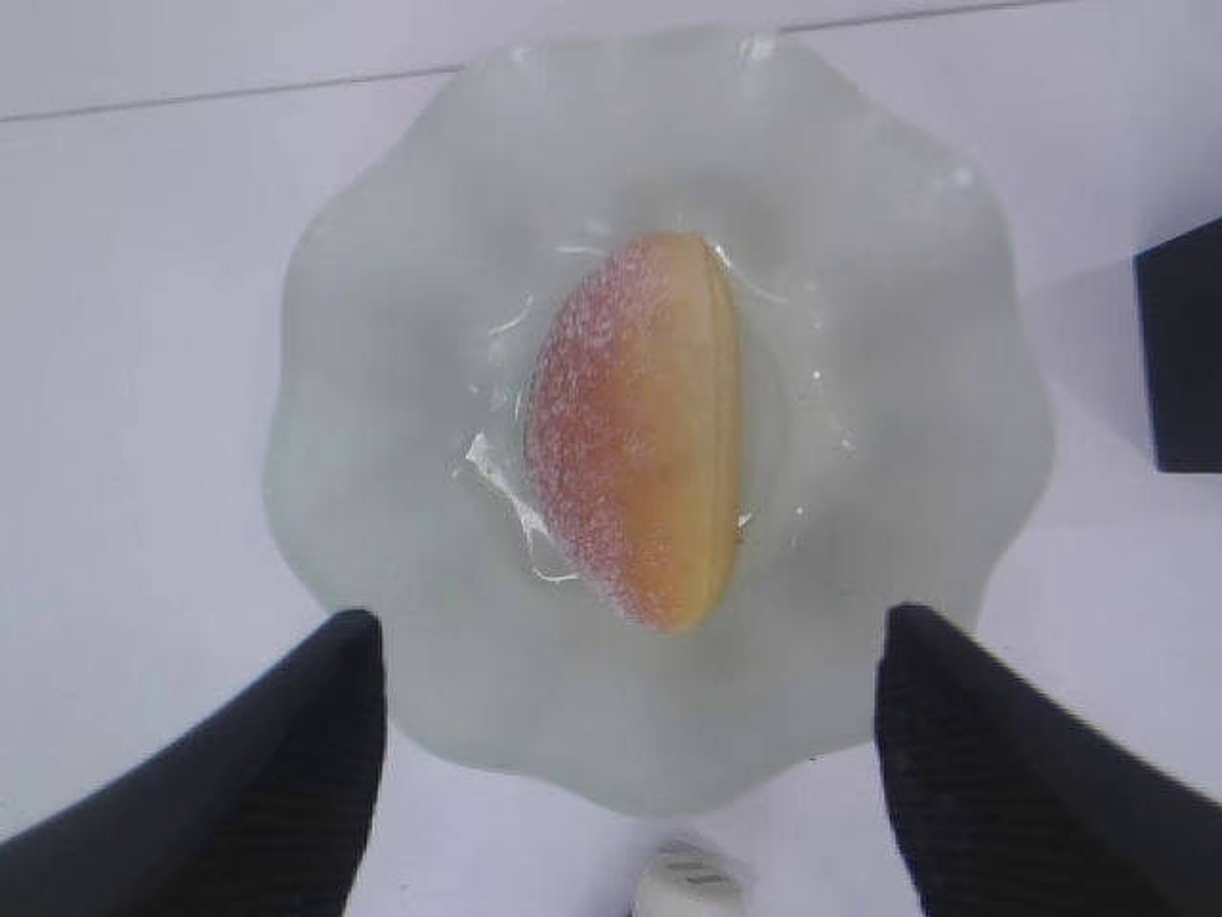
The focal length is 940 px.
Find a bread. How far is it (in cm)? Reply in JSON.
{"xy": [640, 455], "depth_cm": 25.4}
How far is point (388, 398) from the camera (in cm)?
28.8
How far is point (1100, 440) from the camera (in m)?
0.31
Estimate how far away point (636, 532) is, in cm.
25.7
